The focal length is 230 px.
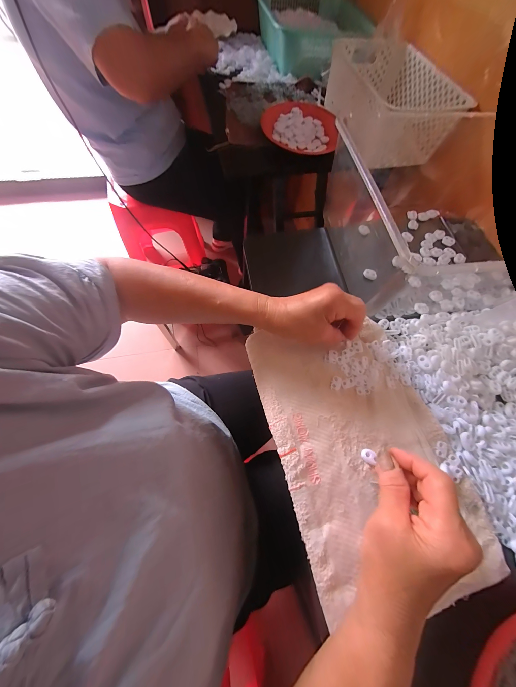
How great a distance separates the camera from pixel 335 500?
258mm

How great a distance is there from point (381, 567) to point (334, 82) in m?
0.92

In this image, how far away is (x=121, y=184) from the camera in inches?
27.87

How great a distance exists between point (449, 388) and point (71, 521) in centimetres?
41.1

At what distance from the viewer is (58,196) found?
1413 millimetres

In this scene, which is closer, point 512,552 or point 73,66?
point 512,552

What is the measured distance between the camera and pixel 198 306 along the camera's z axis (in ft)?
0.97

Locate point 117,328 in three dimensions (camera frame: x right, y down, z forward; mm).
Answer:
(-180, -19, 291)

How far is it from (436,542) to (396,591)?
0.05 m

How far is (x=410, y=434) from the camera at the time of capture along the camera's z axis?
0.940 feet

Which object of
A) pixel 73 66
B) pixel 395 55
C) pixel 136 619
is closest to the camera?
pixel 136 619

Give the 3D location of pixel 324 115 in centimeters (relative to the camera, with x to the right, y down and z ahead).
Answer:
(16.8, -57.4, 57.0)

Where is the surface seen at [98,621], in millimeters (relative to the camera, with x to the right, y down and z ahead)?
(-97, 171, 139)

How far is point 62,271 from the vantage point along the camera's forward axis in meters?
0.22

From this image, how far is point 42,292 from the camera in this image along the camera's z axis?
20.1cm

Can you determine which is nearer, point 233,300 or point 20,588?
point 20,588

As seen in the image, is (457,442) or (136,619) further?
(457,442)

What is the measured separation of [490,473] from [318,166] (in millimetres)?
673

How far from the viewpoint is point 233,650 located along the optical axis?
1.772 ft

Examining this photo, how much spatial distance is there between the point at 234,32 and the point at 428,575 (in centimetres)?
136.6

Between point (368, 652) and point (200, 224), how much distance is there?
1.41m

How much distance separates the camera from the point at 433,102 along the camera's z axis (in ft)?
1.73

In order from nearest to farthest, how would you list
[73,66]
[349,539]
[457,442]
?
[349,539] → [457,442] → [73,66]
